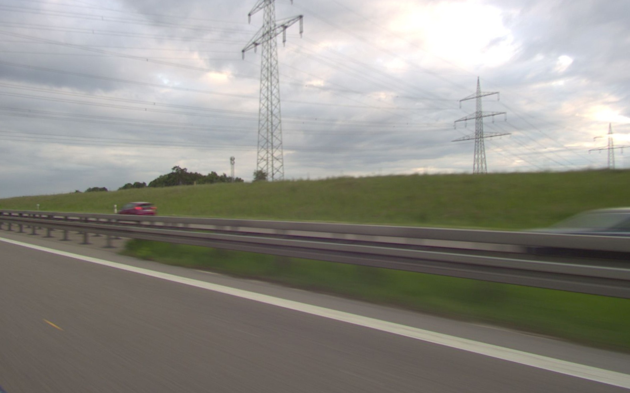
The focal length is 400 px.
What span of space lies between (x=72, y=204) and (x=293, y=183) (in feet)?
148

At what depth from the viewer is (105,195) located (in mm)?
69059

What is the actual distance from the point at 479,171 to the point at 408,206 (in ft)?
31.5

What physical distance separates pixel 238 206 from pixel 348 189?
35.8ft

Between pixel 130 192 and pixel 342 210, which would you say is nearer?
pixel 342 210

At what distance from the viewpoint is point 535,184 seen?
27.2 meters

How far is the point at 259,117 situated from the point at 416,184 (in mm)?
50605

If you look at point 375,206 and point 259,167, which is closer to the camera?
point 375,206

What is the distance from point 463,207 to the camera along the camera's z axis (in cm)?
2552

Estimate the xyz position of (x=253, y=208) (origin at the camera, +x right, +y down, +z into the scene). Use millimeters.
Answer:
(-5730, 1085, 36974)

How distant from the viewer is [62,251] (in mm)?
11505

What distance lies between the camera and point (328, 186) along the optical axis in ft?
130

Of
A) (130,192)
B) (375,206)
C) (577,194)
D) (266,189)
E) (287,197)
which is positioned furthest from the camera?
(130,192)

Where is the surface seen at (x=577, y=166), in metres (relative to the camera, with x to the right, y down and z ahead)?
(19.22, -2.13, 29.65)

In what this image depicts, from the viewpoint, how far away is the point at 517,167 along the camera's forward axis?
105ft

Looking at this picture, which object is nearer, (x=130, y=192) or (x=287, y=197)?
(x=287, y=197)

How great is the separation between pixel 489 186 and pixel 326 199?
13.1m

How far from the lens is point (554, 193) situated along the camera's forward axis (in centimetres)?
2461

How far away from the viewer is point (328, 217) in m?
29.6

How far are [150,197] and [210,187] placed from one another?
9.30m

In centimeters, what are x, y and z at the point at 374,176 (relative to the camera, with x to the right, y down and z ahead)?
(604, -197, 4054)

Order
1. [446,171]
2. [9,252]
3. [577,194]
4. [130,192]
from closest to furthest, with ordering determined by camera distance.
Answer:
[9,252]
[577,194]
[446,171]
[130,192]

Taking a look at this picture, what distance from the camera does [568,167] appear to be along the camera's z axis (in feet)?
94.7
